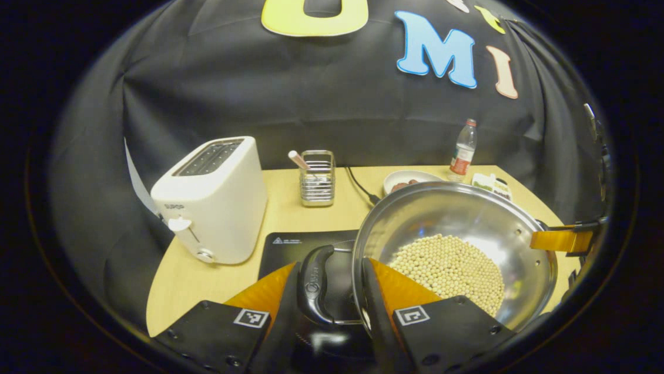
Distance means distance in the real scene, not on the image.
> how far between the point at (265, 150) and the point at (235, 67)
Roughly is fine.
300 mm or so.
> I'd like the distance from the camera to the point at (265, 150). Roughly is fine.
Depth: 527 mm.
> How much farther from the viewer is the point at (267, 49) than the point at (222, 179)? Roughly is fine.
124 mm farther.
